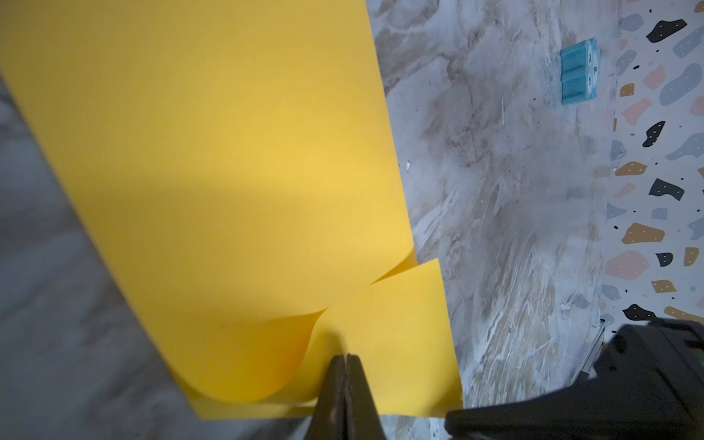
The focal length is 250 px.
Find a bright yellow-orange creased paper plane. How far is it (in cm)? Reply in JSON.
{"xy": [206, 116], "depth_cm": 6.5}
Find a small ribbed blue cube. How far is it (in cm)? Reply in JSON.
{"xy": [580, 55], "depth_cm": 23.6}
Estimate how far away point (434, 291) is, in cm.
12.9
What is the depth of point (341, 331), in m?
0.095
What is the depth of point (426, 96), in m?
0.121
